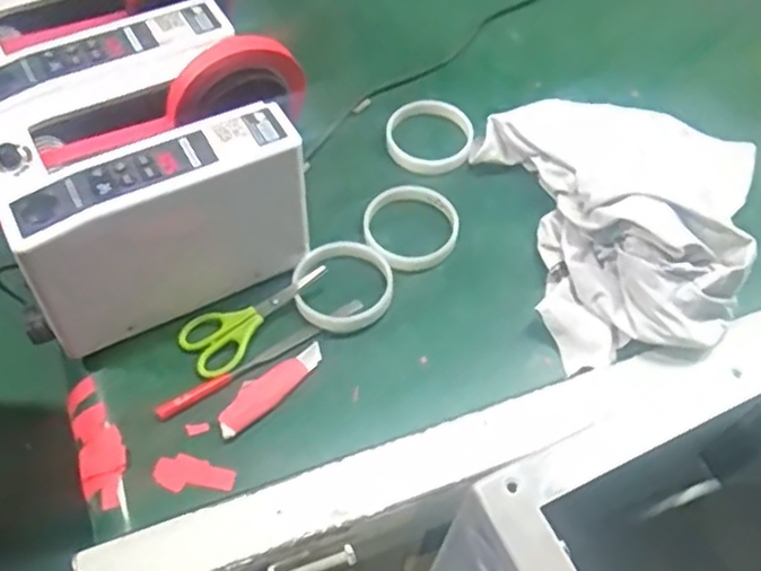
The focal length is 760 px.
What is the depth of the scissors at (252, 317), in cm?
62.1
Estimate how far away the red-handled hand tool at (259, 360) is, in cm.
60.6
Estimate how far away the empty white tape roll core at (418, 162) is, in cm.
74.3
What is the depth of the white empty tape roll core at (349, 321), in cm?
64.2
